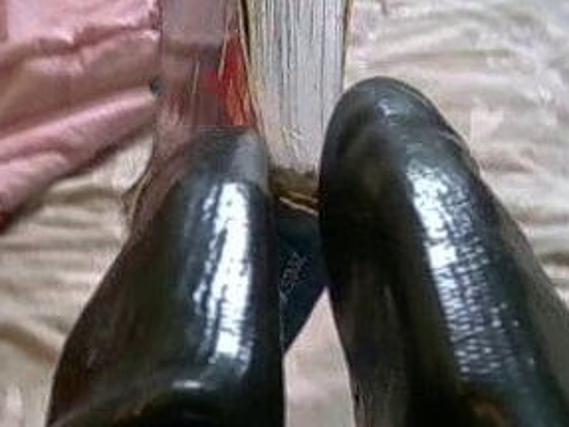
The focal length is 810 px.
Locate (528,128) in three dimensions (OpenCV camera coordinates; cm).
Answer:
(16.0, -5.5, 52.3)

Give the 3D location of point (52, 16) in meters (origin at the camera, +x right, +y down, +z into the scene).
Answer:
(-0.187, -0.157, 0.637)

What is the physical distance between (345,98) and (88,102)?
0.478m

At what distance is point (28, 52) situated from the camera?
0.539 metres

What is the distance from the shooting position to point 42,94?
53.5cm

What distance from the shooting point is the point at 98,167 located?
523mm

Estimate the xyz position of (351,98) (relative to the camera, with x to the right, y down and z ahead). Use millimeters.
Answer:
(8, -13, 92)

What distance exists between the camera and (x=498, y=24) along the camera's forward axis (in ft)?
2.049

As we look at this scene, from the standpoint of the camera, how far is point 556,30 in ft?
1.999

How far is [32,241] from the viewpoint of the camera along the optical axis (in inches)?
18.65

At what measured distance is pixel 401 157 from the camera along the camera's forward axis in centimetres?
7.5

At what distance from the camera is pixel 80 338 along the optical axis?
0.257ft

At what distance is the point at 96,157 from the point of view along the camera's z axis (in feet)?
1.743

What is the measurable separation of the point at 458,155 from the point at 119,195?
17.36 inches
